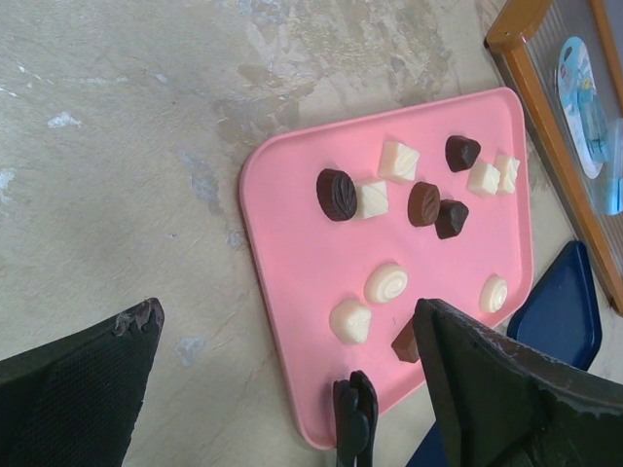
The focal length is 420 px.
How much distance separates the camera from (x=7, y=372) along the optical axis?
8.3cm

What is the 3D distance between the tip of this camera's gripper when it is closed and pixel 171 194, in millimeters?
113

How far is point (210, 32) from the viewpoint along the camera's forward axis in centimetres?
22.7

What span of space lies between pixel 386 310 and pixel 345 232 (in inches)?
3.08

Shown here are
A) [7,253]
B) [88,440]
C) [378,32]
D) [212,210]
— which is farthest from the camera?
[378,32]

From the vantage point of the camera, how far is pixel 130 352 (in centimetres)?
12.2

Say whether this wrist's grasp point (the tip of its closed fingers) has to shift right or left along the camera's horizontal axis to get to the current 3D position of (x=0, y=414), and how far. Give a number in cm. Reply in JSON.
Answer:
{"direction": "left", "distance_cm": 4.9}

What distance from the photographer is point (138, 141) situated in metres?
0.21

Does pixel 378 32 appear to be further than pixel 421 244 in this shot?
No

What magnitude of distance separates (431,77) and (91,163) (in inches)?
10.17

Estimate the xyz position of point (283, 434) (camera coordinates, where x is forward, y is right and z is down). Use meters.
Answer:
(0.281, -0.019, 0.136)

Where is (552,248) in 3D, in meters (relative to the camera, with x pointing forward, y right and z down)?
(0.486, 0.285, 0.018)

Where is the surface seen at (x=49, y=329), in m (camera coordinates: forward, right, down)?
(0.196, -0.123, 0.045)

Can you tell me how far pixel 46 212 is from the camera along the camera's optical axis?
19.1 cm

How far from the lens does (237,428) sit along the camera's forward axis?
0.853 feet

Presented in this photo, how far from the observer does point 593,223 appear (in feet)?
1.62

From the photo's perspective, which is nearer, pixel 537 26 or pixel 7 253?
pixel 7 253

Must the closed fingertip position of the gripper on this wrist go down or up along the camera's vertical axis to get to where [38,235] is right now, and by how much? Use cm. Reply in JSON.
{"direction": "up", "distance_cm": 2.5}

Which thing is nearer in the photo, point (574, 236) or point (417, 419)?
point (417, 419)

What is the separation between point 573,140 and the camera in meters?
0.45

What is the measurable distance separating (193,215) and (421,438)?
291mm

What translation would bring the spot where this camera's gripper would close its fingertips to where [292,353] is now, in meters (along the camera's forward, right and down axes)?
(0.129, -0.007, 0.053)

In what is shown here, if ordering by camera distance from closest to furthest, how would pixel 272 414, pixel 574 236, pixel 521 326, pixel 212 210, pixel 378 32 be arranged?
pixel 212 210 < pixel 272 414 < pixel 378 32 < pixel 521 326 < pixel 574 236

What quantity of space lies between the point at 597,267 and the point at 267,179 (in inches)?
19.63

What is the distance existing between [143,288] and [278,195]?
0.10 m

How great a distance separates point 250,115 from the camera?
0.805 feet

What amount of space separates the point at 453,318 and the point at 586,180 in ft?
1.50
